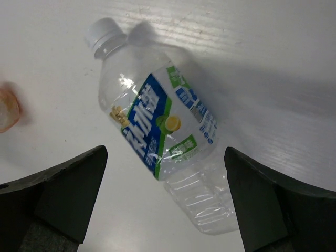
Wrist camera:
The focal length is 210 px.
Q1. Along the tool's pointing axis, how far past the tip is the bottle at pixel 160,137 (centimeters)?
A1. 0.9

Q2. How far should you strafe to line up with the bottle at pixel 160,137 (centimeters)? Use signs: + is left.
A2. 0.3

